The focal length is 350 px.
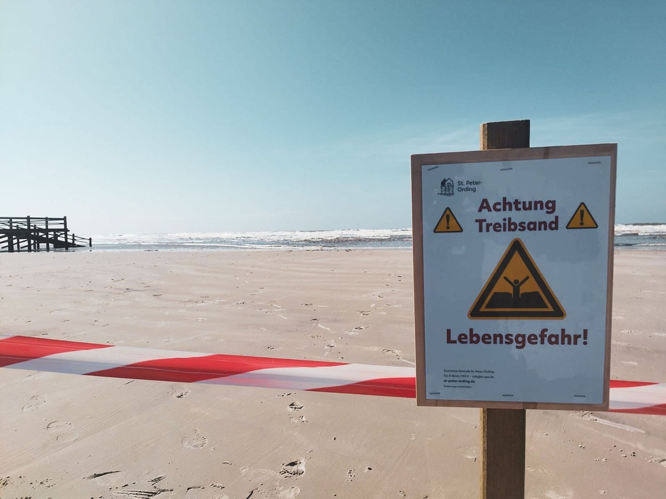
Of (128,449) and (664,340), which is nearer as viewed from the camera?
(128,449)

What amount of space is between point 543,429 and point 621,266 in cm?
1050

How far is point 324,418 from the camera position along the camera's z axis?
2756mm

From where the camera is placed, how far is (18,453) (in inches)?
94.3

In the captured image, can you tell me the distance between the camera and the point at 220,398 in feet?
10.1

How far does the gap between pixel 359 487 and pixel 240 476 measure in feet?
2.42

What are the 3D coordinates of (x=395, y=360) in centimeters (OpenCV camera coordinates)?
(69, 121, 381)

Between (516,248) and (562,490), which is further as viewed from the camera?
(562,490)

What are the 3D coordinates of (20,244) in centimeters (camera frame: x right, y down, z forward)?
(-2884, -44, 3222)

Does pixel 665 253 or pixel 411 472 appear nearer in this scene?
pixel 411 472

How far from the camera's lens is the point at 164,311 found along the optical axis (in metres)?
5.92

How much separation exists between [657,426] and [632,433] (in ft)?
0.94

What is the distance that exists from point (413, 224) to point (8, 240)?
36160 millimetres

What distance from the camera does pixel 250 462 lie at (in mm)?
2291

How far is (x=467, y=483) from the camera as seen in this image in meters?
2.11

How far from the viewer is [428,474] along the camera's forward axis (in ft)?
7.14

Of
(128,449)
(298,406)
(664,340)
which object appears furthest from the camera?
(664,340)

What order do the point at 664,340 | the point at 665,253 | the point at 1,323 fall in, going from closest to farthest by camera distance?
1. the point at 664,340
2. the point at 1,323
3. the point at 665,253

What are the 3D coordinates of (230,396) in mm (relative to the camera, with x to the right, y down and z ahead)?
(-913, 1314, 3115)

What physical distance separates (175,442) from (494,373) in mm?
2284

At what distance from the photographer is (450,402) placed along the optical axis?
132cm

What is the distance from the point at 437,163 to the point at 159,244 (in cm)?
3889

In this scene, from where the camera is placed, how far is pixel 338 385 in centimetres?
169
